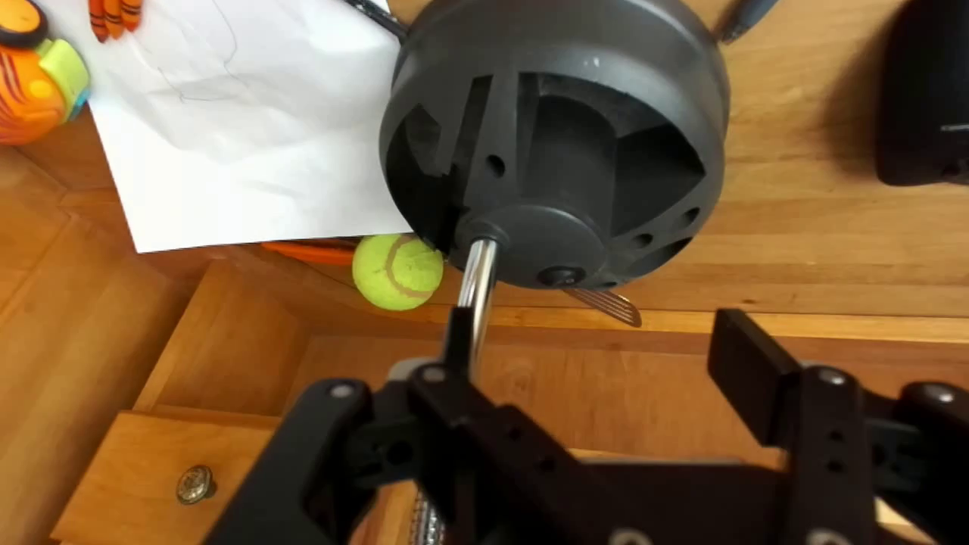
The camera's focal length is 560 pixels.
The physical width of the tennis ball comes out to 6.3 centimeters.
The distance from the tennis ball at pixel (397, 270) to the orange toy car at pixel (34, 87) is 22.0 centimeters.
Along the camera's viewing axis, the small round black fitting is 25.3 centimeters out.
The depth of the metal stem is 23.3 centimeters.
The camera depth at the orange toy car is 29.8 centimeters.
